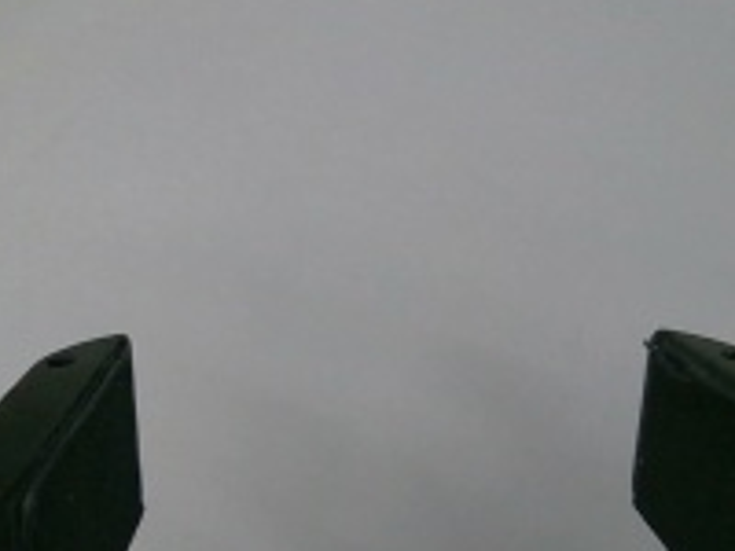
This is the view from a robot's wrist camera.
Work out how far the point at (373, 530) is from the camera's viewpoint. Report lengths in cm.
16.4 centimetres
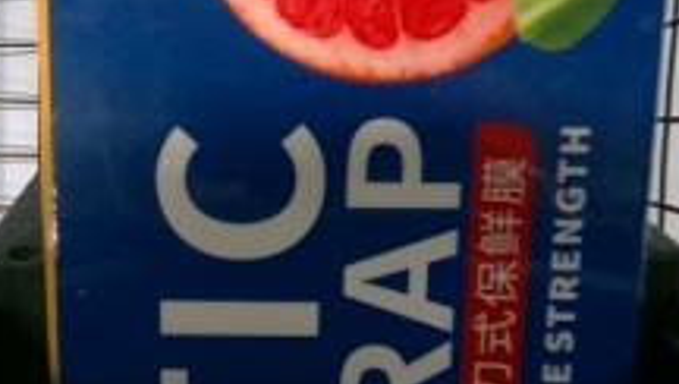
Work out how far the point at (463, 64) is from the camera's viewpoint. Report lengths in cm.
5.2 centimetres
